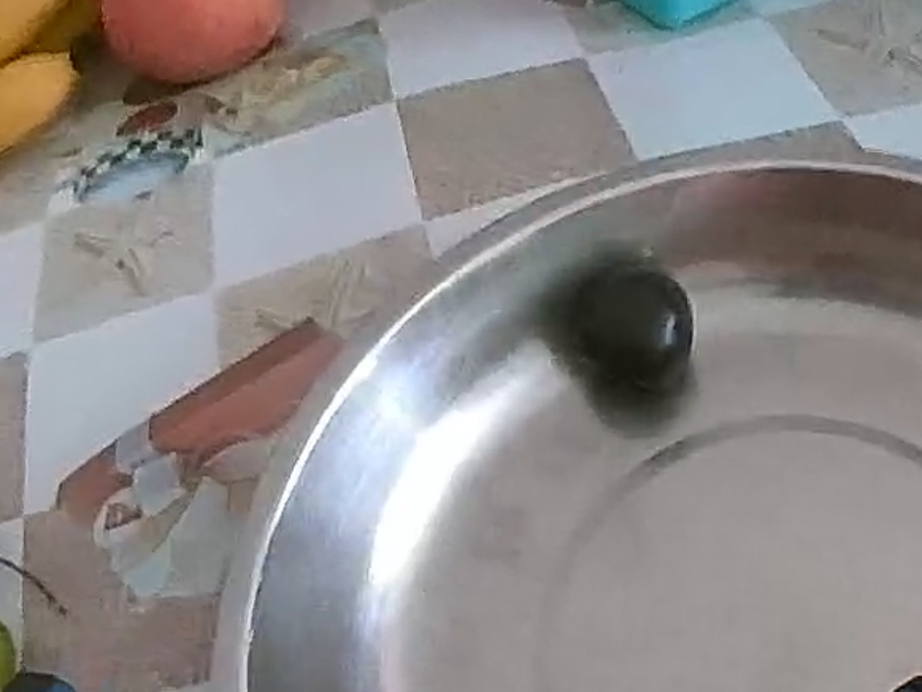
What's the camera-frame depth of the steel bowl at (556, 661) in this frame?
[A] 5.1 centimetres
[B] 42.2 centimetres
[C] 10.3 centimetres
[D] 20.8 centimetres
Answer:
D
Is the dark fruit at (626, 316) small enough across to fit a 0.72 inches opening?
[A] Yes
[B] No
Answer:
B
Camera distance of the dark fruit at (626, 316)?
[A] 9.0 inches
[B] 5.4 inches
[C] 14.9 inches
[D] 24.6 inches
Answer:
A
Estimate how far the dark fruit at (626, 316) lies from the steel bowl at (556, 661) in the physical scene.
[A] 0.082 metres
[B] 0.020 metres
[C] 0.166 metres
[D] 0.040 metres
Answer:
A
